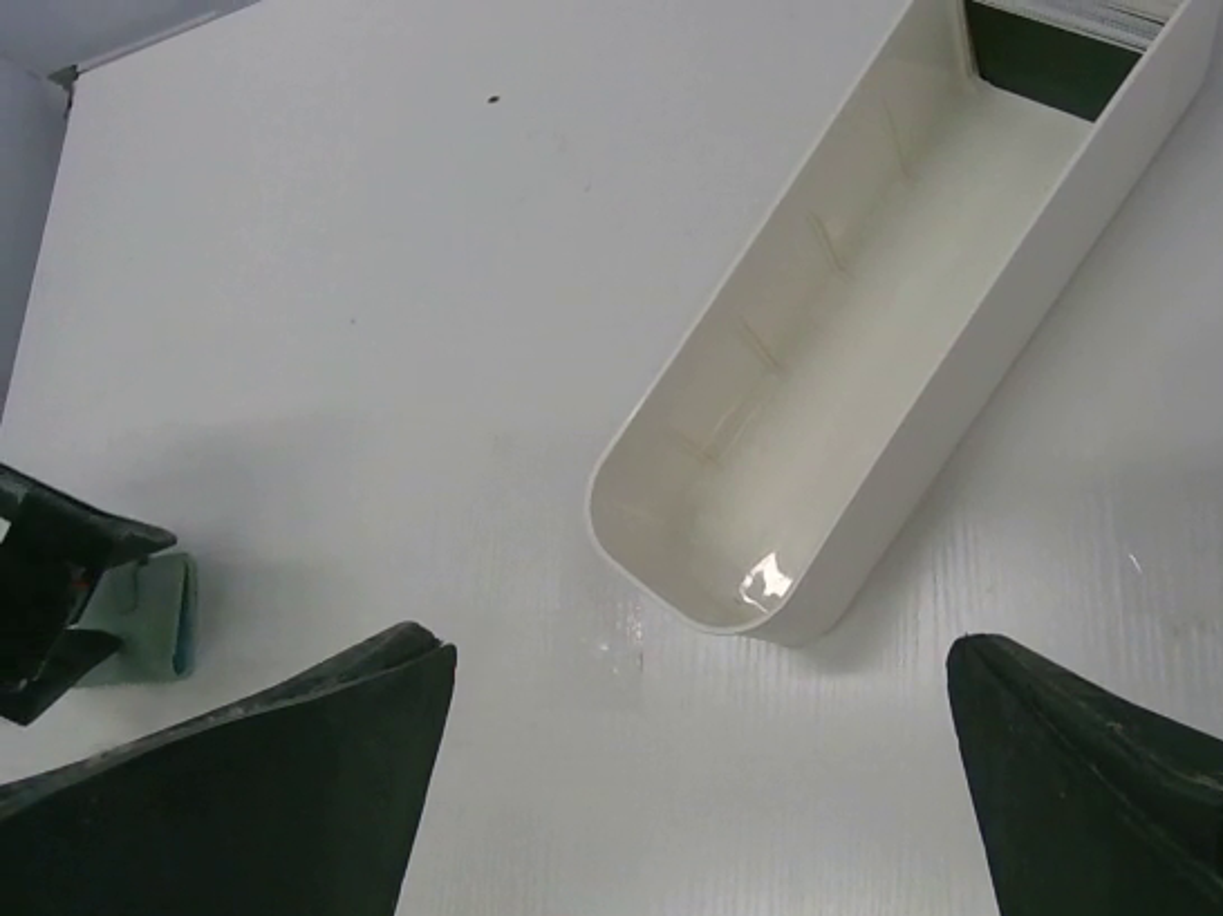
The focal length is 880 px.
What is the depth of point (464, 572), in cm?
47.5
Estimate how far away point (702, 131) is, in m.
0.477
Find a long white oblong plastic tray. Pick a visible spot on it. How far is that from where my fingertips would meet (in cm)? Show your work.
Where the fingertips would meet: pixel (696, 641), depth ≈ 14.9 cm
Long white oblong plastic tray: pixel (948, 202), depth ≈ 40.9 cm
Ahead = object depth - fingertip depth = 40.9 - 14.9 = 26.0 cm
Right of the fingertips ≈ 11.3 cm
Down from the fingertips ≈ -17.2 cm
Total distance = √(ahead² + right² + down²) = √(26.0² + 11.3² + (-17.2)²) = 33.2 cm
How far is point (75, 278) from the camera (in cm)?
68.9
